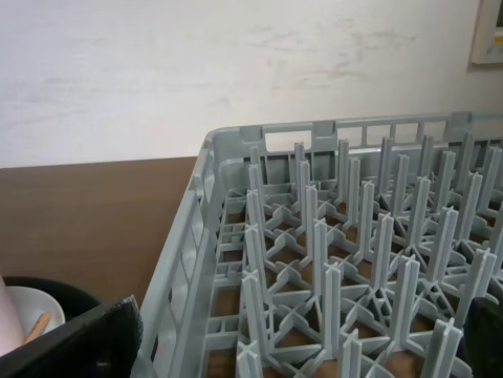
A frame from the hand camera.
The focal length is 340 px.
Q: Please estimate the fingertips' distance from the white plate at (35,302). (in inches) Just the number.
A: 11.6
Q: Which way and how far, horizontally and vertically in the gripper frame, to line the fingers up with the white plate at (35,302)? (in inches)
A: 8.7 left / 5.2 down
